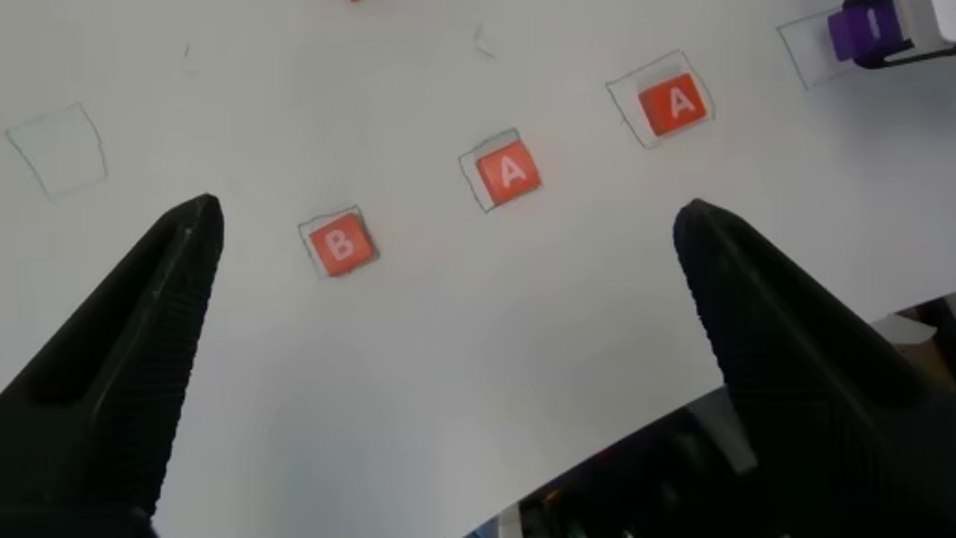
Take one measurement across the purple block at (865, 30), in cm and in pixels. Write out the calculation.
True size ≈ 2.8 cm
Edge pixels: (859, 9), (872, 54)
Apparent size = √((872 - 859)² + (54 - 9)²) = 47 px
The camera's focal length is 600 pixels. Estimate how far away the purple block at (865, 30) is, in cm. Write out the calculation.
Distance = focal length · true size / apparent size = 600 · 2.8 / 47 = 35.7 cm
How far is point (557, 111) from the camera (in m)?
0.387
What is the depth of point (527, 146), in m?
0.385
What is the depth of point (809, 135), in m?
0.393
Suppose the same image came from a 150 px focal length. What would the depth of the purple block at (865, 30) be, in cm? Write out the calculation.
Distance = focal length · true size / apparent size = 150 · 2.8 / 47 = 8.9 cm
